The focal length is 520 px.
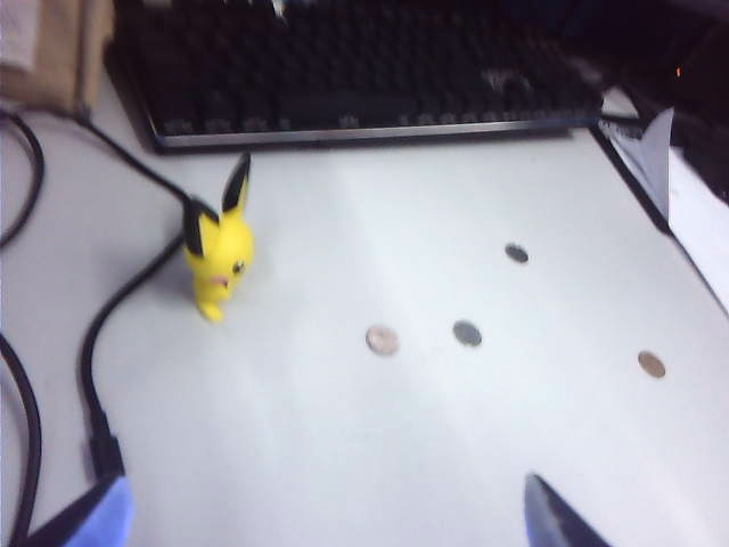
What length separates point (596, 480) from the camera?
0.274 metres

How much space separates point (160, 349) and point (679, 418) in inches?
12.20

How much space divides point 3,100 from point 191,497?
0.243 metres

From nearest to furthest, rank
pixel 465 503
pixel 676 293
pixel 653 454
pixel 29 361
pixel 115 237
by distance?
pixel 29 361 < pixel 465 503 < pixel 115 237 < pixel 653 454 < pixel 676 293

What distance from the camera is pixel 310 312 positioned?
27.6 centimetres

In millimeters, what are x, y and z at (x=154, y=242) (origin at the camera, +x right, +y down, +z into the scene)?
(-114, -17, 269)

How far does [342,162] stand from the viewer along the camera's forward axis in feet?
1.220

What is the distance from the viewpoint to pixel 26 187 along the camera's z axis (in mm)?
262

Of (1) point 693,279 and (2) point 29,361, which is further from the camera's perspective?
(1) point 693,279

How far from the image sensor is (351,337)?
275 mm

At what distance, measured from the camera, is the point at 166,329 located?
0.240 m

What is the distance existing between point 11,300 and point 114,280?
41mm

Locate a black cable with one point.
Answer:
[90,339]

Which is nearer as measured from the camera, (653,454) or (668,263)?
(653,454)

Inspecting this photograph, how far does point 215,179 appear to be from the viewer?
31.5cm

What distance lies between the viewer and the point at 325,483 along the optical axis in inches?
8.72

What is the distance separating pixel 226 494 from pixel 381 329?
11.6 cm

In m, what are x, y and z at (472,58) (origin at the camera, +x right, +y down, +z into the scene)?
(0.089, -0.196, 0.472)
